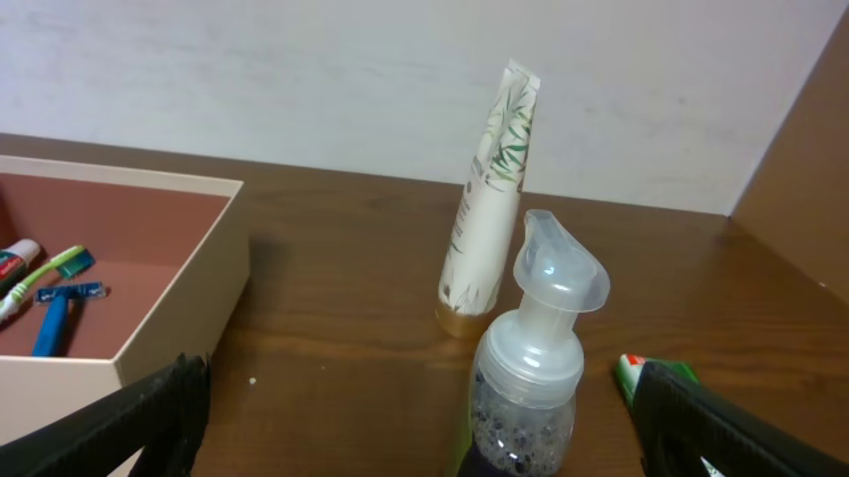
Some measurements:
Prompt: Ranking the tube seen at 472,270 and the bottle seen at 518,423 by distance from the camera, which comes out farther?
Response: tube

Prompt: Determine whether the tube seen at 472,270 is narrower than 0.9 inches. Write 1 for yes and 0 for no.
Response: 0

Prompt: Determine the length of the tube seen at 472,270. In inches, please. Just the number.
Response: 8.2

